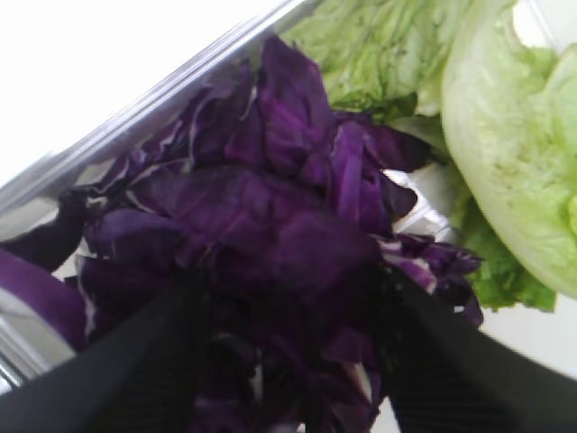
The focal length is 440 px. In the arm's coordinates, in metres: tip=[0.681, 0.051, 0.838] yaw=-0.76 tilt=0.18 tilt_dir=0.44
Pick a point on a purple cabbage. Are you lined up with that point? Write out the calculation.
Purple cabbage: at (261, 226)
Going straight down, the gripper lands at: (291, 290)
Gap right in the image ≈ -0.008 m
Gap up in the image ≈ 0.017 m
Image right, in the arm's axes = (cos(yaw), sin(yaw)) = (cos(-0.76), sin(-0.76)) = (0.725, -0.689)
Image up, in the arm's axes = (-sin(yaw), cos(yaw)) = (0.689, 0.725)
Move = gap right · image right + gap up · image up = -0.008 · (0.725, -0.689) + 0.017 · (0.689, 0.725) = (0.006, 0.018) m
Goal = tip + move = (0.681, 0.051) + (0.006, 0.018) = (0.687, 0.069) m
Length of the move = √(0.006² + 0.018²) = 0.019 m
Lined up (within 0.02 m)? 0.019 < 0.02, so yes
